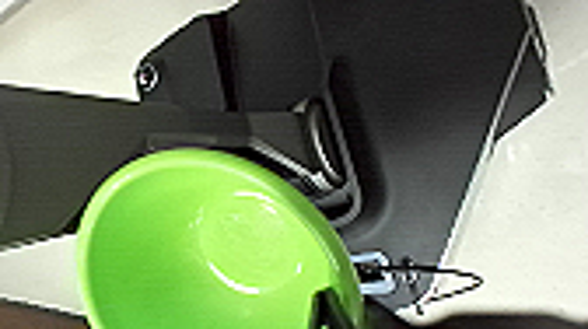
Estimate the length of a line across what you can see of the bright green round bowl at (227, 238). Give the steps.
Real size ≈ 12.2 cm
Opposite edges: (78, 238), (341, 238)
Size in pixels = 341 - 78 = 263 px
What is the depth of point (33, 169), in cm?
15.8
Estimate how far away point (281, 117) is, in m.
0.346
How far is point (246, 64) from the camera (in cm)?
56.9
